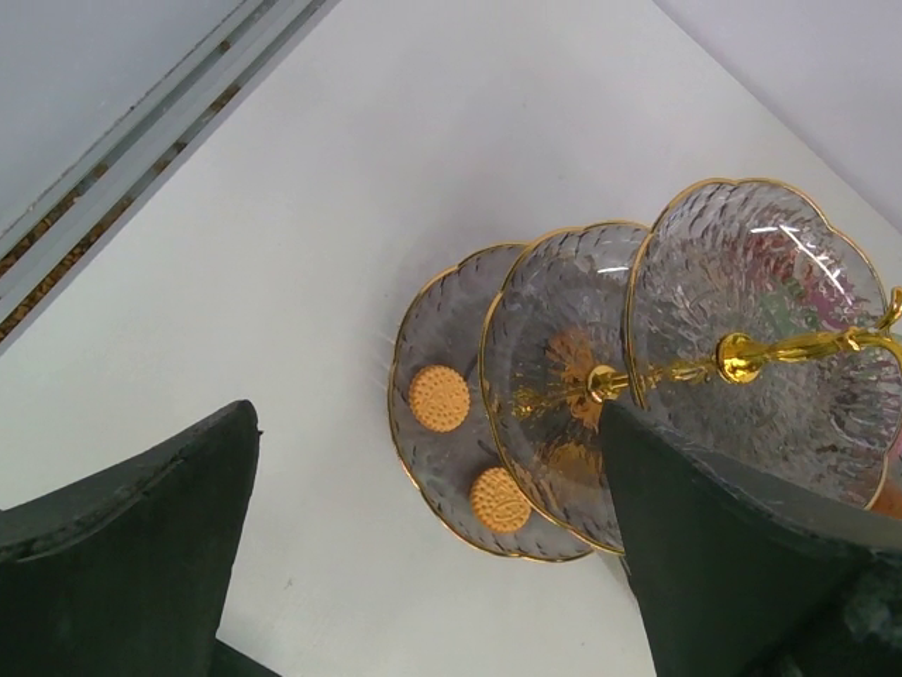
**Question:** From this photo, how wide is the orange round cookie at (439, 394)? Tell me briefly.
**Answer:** Somewhere near 0.046 metres.

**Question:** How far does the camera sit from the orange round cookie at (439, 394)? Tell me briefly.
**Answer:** I'd say 0.450 metres.

